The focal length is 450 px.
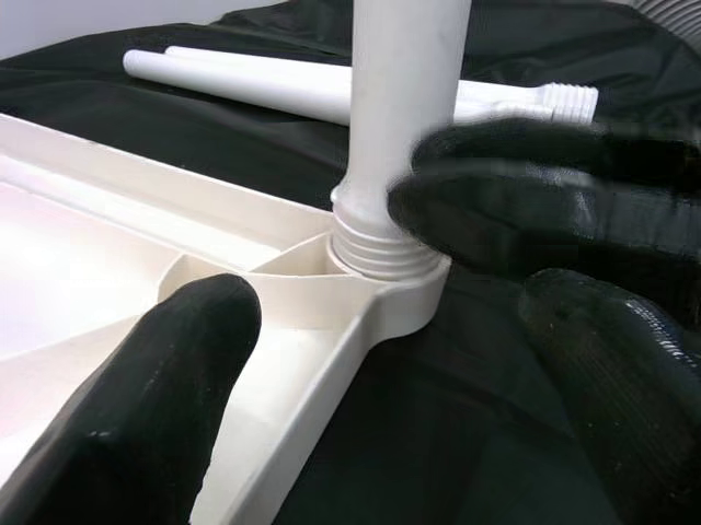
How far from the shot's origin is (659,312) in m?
0.074

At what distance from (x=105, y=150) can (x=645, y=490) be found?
276mm

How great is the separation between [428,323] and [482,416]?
45 mm

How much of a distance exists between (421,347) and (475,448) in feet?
0.155

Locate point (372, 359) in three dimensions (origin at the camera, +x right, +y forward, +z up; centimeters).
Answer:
(0.7, 18.4, -3.9)

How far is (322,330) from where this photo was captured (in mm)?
188

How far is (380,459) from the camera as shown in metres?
0.162

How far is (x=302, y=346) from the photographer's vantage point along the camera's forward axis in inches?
7.15

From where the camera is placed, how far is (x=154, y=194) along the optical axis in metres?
0.250

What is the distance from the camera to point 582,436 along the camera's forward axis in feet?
0.257

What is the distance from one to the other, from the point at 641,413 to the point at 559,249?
3.9 cm

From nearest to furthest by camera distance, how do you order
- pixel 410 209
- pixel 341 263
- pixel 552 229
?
1. pixel 552 229
2. pixel 410 209
3. pixel 341 263

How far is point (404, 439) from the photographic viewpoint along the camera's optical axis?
0.554ft

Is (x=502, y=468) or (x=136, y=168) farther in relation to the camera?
(x=136, y=168)

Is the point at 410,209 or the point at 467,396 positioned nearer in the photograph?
the point at 410,209

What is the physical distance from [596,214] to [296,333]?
0.127 meters

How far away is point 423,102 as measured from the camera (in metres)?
0.142

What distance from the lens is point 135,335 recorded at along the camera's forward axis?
71mm

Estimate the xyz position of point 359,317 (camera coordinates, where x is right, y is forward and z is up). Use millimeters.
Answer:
(2, 172, -20)

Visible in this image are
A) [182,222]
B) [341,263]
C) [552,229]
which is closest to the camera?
[552,229]

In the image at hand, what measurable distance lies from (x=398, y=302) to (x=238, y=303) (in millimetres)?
103

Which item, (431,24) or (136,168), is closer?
(431,24)

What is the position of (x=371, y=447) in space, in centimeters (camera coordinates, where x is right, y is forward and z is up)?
(0.6, 16.6, -6.8)
